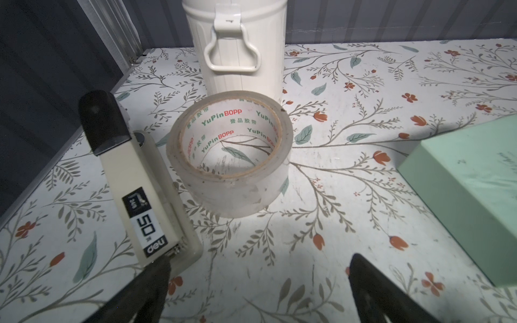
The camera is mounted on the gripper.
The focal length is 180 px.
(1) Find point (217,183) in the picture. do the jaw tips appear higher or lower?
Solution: lower
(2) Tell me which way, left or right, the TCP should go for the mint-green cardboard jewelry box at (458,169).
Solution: right
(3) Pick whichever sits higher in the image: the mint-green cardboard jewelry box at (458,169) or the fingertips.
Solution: the mint-green cardboard jewelry box at (458,169)
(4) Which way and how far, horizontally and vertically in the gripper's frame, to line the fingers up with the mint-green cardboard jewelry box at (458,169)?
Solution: right by 0.139 meters, up by 0.027 meters
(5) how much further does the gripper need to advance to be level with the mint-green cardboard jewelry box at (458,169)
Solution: 0.046 meters
